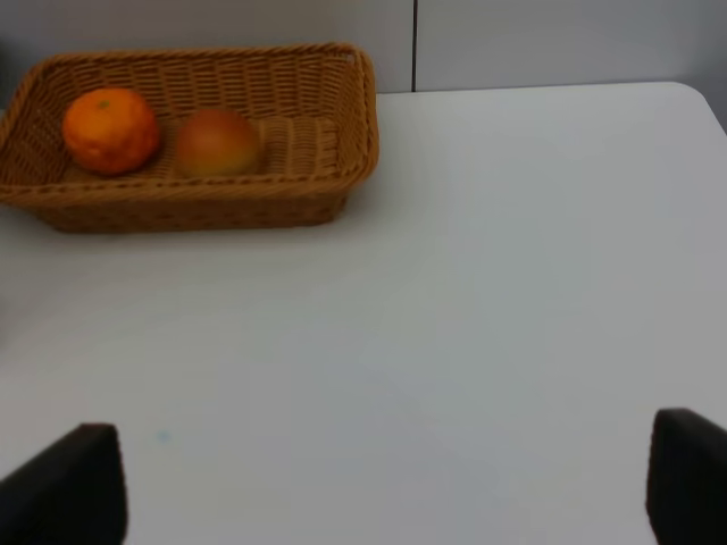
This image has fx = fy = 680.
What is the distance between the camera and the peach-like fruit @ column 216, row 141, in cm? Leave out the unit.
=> 51.0
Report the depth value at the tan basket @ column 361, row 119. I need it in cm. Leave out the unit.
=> 52.0
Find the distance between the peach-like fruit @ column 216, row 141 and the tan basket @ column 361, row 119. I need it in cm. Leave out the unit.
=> 11.0
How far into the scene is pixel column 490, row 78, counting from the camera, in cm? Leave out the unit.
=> 63.1
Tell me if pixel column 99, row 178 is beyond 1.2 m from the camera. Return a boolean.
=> False
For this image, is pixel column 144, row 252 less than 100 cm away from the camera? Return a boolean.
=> True
